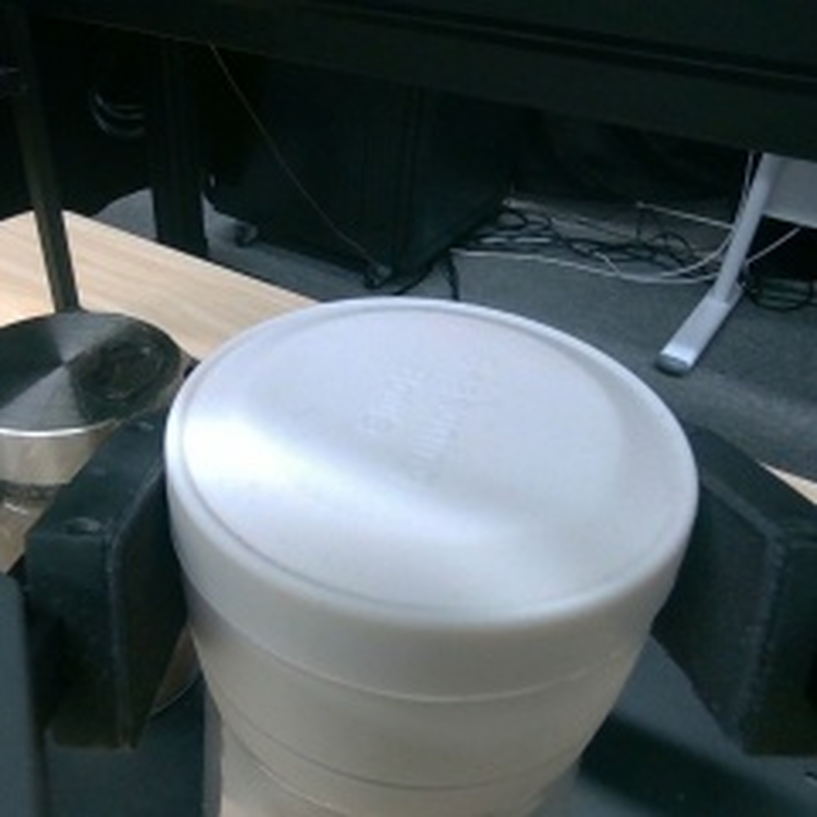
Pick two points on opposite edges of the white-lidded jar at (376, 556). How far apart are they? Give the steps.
Actual size ~ 4.9 cm
Opposite edges: (178, 556), (682, 556)
Size in the image = 682 - 178 = 504 px
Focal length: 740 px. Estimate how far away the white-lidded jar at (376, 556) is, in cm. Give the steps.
Distance from the camera = focal length * actual size / size in the image = 740 * 4.9 / 504 = 7.2 cm
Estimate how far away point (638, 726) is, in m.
0.233
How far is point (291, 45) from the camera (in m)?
0.272
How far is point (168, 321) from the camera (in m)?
0.472
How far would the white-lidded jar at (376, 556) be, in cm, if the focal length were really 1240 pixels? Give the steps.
Distance from the camera = focal length * actual size / size in the image = 1240 * 4.9 / 504 = 12.1 cm
